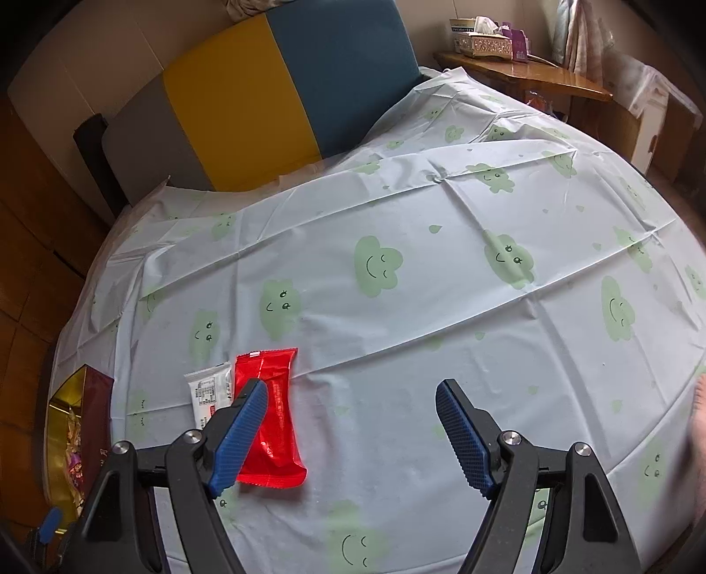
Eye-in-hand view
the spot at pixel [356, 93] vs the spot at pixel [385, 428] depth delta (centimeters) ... 43
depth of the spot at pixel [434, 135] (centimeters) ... 49
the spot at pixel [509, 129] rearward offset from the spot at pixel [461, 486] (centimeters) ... 20
